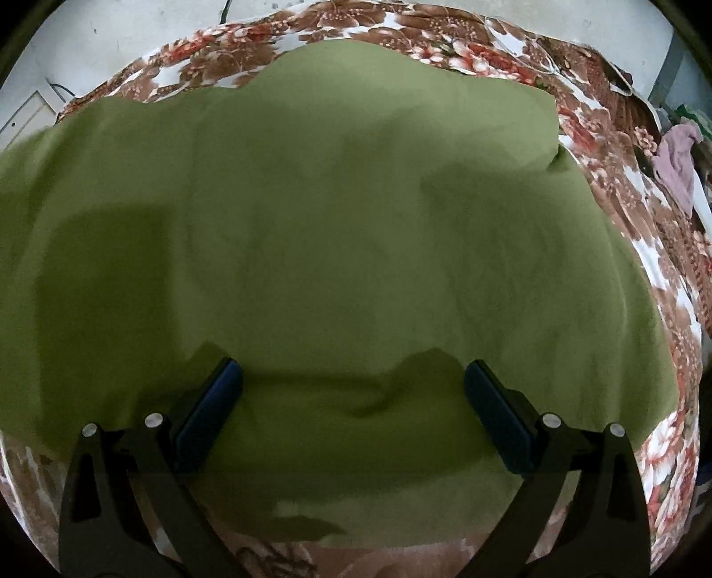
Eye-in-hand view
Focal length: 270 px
Operator: Is point (500, 357) nearer than 6 centimeters to the camera or not?
Robot: no
Operator: Give me the depth of point (309, 334). A rough figure will do. Reply in plain English.
Robot: I'd estimate 12 centimeters.
Operator: Say the depth of point (562, 281). A rough figure will do. Reply in plain English.
Robot: I'd say 15 centimeters.
Operator: Find the distance between point (415, 458) and the camera. A rough figure will do. Reply in plain English.
Robot: It's roughly 10 centimeters from the lens.
Operator: What's the camera's distance to point (457, 267)? A rough figure will do. Reply in plain English.
Robot: 15 centimeters or so.
